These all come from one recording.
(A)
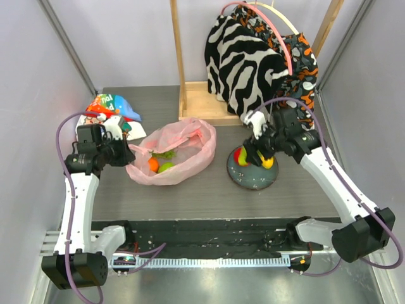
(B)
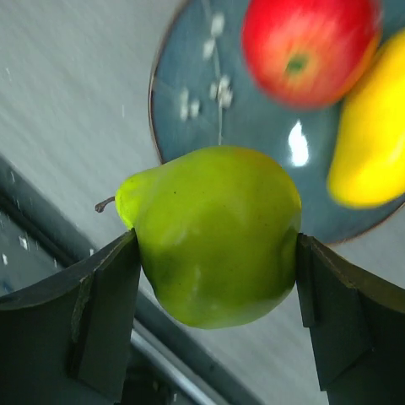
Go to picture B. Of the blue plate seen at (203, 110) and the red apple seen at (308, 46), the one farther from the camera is the blue plate.
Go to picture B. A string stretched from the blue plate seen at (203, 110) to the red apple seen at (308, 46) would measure ten centimetres.
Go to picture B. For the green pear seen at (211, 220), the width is seven centimetres.
